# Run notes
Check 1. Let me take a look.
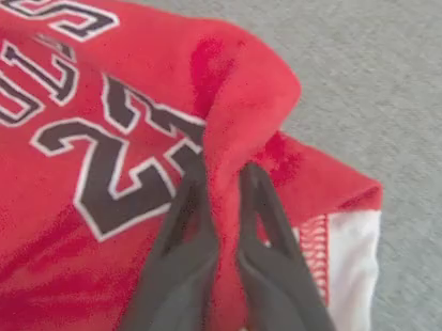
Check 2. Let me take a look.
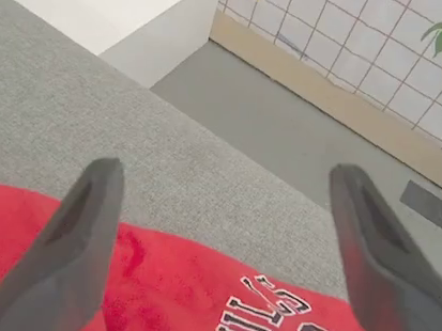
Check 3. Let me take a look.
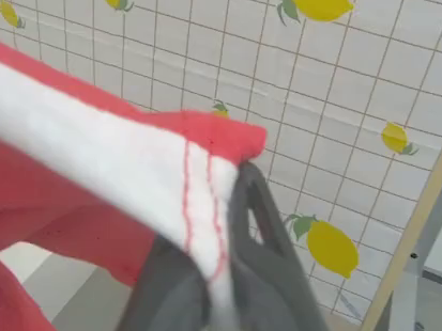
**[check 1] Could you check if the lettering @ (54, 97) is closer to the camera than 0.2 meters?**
Yes

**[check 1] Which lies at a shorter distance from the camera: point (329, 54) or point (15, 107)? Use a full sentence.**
The nearer to the camera, of point (329, 54) and point (15, 107), is point (15, 107).

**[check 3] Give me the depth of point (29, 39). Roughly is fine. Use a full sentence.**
The distance between the lens and point (29, 39) is 0.81 meters.

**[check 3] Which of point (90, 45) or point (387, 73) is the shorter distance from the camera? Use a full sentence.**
Between point (387, 73) and point (90, 45), the nearer to the camera turns out to be point (387, 73).

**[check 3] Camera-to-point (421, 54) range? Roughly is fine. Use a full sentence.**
Point (421, 54) is at a depth of 0.59 meters.

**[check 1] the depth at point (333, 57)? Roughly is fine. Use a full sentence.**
The camera is separated from point (333, 57) by 0.19 meters.

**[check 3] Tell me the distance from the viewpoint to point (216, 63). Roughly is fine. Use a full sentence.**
The camera sees point (216, 63) at a depth of 0.70 meters.

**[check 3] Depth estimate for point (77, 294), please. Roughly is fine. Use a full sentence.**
The depth of point (77, 294) is 0.94 meters.

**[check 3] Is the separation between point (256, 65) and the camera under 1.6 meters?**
Yes

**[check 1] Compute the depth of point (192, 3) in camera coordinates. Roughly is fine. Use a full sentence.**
The camera sees point (192, 3) at a depth of 0.18 meters.

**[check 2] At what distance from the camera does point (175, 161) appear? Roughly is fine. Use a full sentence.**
Point (175, 161) lies at roughly 0.30 meters from the camera.

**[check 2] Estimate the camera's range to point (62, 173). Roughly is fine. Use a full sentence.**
Point (62, 173) sits 0.27 meters from the camera.

